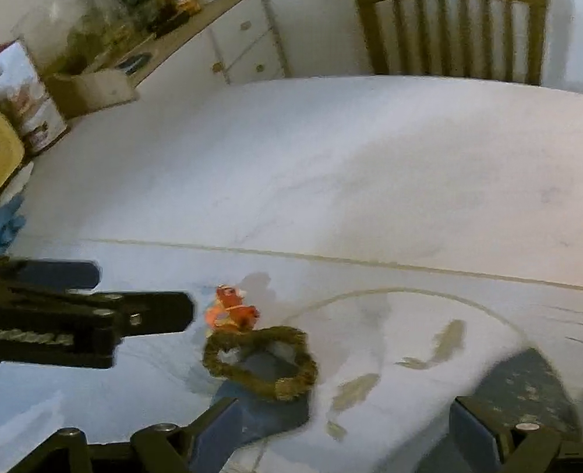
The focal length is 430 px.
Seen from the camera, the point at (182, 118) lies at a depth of 23.3 in.
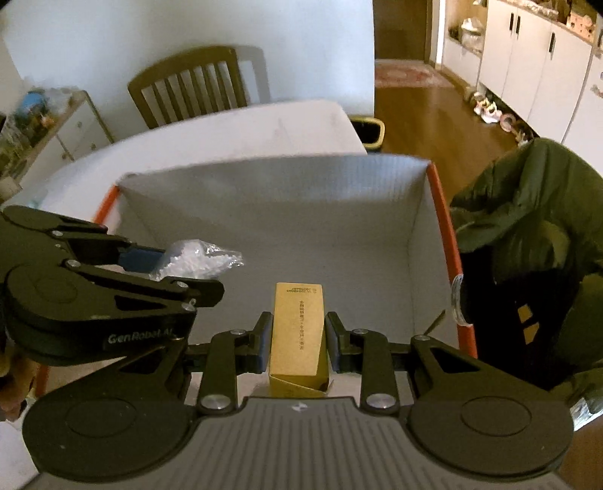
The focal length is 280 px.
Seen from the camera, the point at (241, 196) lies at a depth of 8.9 in.
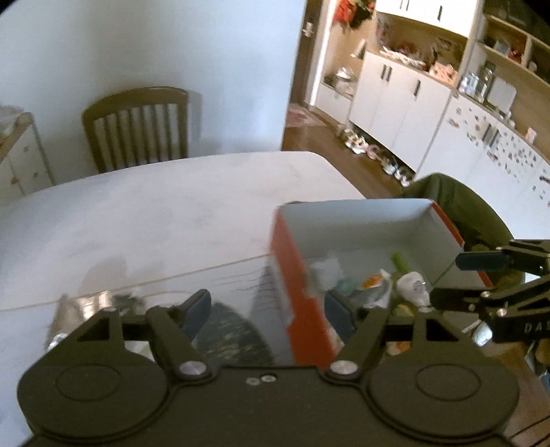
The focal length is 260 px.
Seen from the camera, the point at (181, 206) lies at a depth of 16.6 in.
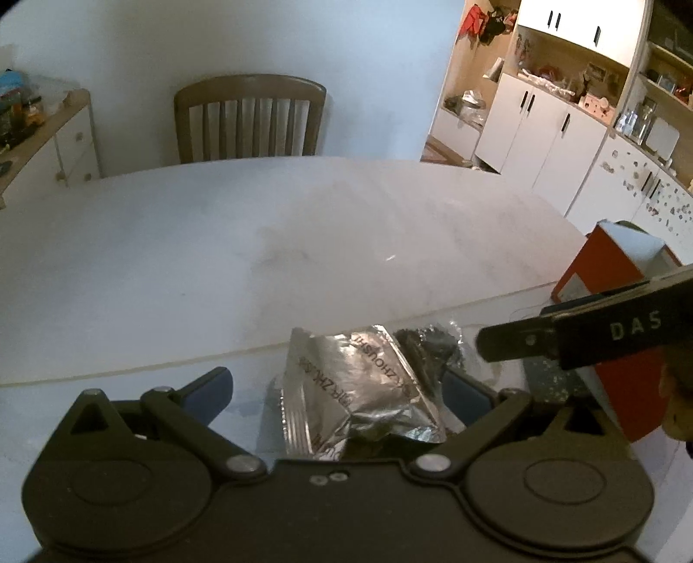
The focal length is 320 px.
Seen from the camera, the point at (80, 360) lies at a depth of 7.0 in.
